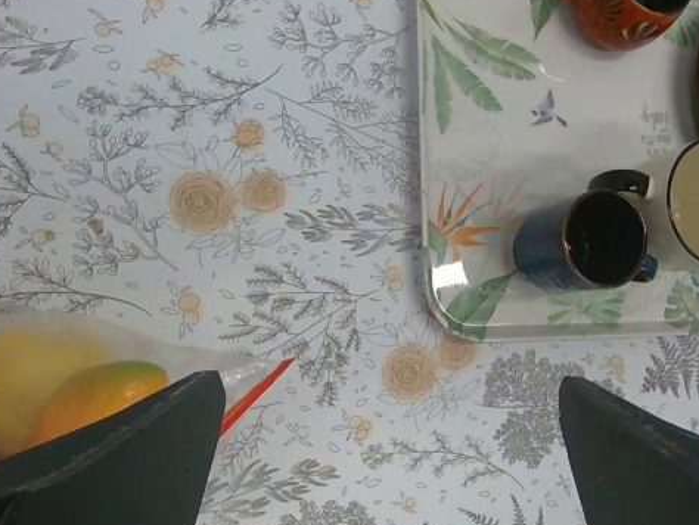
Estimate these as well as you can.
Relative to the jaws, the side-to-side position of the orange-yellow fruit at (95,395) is 5.3 inches to the left.
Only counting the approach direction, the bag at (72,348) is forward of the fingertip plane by 3.8 inches.
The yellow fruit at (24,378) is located 8.6 inches from the end effector's fingertips.
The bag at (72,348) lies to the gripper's left.
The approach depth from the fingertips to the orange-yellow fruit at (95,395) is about 2.2 inches.
